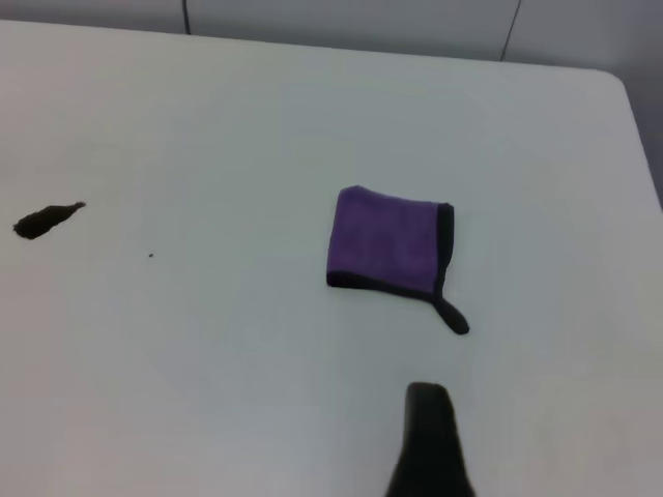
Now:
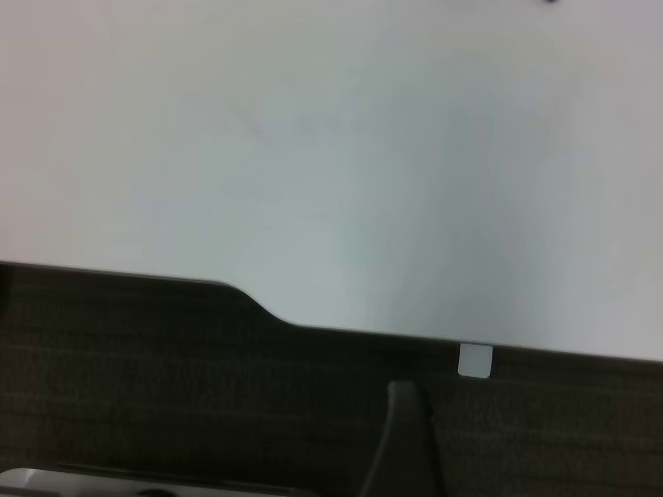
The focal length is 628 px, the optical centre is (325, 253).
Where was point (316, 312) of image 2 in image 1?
out of view
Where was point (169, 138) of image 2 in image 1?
[131, 392]
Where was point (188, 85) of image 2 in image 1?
[153, 347]
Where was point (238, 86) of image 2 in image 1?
[197, 347]
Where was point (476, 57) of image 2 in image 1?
[395, 326]
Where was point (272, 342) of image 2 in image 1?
out of view
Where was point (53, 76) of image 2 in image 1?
[34, 339]
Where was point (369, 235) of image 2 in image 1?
[308, 481]
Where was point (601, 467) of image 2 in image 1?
out of view
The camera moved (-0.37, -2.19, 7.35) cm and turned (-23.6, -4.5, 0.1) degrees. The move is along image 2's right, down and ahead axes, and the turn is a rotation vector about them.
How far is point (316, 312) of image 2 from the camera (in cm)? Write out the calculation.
Same point in image 1: out of view, so can't triangulate
Depth by eye ≈ 43.3 cm
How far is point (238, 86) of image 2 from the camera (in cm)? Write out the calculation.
Same point in image 1: (197, 347)
Lens distortion: small
Corrected for the turn = (197, 347) rotated by (23.6, 4.5, -0.1) degrees = (246, 84)
Shift in x = 246 - 238 = 8 px, too small to triangulate
Depth by eye ≈ 46.7 cm
